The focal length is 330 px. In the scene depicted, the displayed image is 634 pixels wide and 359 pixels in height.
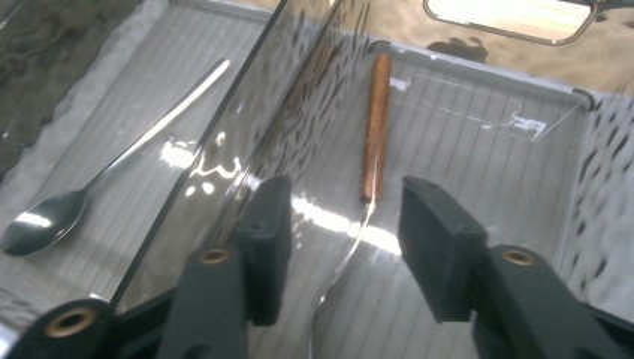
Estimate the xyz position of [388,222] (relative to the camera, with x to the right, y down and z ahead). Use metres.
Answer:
(0.042, 0.025, 0.193)

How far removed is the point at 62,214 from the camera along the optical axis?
20.5 cm

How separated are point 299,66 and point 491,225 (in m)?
0.139

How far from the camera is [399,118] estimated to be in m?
0.219

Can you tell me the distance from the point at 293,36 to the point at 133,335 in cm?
15.6

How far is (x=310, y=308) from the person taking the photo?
179 millimetres

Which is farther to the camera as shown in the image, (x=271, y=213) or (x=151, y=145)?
(x=151, y=145)

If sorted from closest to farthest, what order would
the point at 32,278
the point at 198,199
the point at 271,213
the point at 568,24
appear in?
1. the point at 271,213
2. the point at 198,199
3. the point at 568,24
4. the point at 32,278

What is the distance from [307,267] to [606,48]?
0.205 metres

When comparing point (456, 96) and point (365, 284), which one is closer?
point (365, 284)

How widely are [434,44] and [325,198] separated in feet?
0.435

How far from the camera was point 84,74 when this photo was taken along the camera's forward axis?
243mm

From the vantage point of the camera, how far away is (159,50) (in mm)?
262

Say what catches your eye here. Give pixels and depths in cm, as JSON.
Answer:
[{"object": "wooden-handled utensil", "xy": [376, 127], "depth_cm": 20.7}, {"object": "spoon", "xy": [57, 219], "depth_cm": 20.3}]

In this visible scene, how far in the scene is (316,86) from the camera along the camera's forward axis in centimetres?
17.2

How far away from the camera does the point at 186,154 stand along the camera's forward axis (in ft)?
0.731

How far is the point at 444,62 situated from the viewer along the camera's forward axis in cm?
22.9

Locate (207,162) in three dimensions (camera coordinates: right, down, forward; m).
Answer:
(-0.048, -0.008, 0.143)
